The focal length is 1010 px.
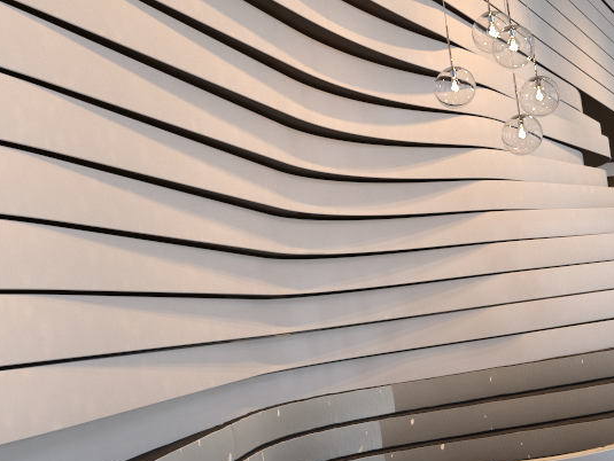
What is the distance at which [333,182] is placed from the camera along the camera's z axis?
504 cm

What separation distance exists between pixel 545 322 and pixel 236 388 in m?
2.11

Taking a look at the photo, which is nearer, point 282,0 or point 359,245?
point 282,0

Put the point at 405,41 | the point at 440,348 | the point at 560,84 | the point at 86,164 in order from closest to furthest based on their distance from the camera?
the point at 86,164, the point at 405,41, the point at 440,348, the point at 560,84

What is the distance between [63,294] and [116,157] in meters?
0.44

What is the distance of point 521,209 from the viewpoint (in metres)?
6.02

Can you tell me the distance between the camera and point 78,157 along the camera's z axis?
2855 mm

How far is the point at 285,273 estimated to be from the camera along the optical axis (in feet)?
15.9

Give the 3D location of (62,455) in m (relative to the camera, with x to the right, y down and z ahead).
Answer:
(-0.70, 0.65, 2.89)

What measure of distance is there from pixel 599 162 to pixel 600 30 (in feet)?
4.76

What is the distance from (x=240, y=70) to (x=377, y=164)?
145 cm

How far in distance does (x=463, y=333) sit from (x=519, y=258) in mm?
579

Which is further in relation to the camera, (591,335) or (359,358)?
(591,335)

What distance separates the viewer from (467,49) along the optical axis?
5.84 m

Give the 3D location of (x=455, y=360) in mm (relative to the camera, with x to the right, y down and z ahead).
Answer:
(838, 734, 5657)

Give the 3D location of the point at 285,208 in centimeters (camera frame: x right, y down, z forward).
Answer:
(-9, -9, 454)

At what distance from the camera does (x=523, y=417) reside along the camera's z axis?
557cm

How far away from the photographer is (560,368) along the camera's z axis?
5.77 m

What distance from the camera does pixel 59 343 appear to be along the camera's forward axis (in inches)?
104

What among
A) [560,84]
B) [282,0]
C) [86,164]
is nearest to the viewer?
[86,164]

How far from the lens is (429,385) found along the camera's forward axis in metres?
5.60

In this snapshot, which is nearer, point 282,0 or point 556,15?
point 282,0

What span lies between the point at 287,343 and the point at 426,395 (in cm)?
97
